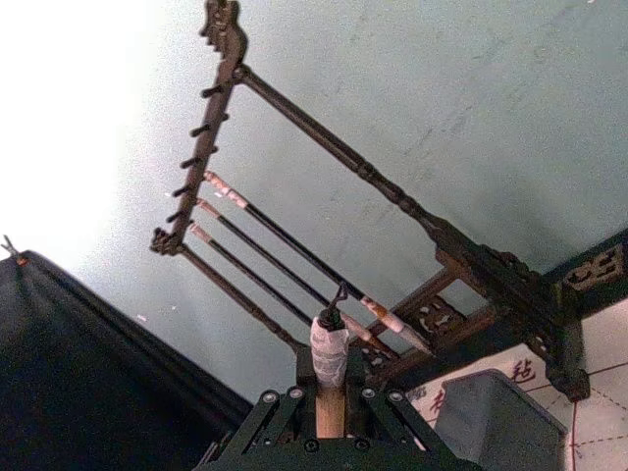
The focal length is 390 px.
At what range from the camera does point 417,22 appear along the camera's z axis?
12.38 inches

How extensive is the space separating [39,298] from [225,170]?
0.813 m

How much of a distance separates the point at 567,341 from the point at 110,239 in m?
0.832

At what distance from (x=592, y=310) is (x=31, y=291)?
120.2cm

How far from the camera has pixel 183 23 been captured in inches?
16.77

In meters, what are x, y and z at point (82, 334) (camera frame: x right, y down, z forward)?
(-0.594, 0.255, 0.995)

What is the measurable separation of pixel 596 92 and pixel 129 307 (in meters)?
1.050

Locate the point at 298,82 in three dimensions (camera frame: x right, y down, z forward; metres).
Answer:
(-0.013, -0.158, 0.397)

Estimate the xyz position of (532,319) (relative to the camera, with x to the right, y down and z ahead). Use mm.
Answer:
(159, 60, 275)

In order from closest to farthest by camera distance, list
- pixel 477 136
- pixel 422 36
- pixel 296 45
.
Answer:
pixel 422 36
pixel 477 136
pixel 296 45

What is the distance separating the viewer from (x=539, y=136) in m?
0.322

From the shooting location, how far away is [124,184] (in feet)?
2.212

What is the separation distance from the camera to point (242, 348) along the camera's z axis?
0.847 metres

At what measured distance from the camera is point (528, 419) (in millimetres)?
234

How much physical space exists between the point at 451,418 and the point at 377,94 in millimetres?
280

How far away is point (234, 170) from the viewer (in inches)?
20.47

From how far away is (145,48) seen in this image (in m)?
0.470

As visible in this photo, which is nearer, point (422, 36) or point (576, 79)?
point (576, 79)

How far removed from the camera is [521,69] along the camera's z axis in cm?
29.9

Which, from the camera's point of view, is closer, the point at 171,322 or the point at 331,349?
the point at 331,349

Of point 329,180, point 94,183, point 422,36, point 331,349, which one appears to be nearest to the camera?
point 331,349

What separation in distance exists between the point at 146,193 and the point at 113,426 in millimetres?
600

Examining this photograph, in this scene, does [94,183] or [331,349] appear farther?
[94,183]
